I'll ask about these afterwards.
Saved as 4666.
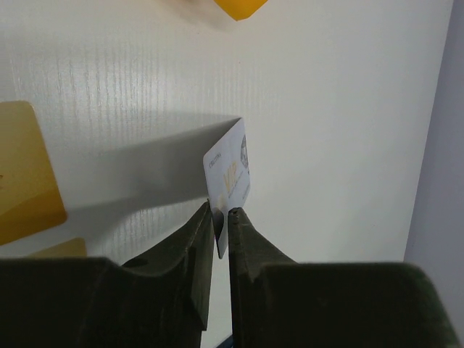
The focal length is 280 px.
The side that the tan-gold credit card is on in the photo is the left.
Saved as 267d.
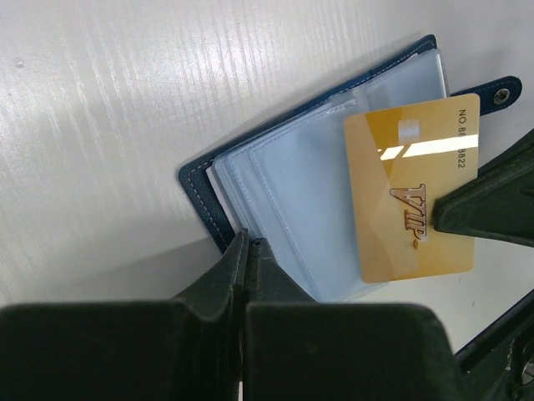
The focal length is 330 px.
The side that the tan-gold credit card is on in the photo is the right.
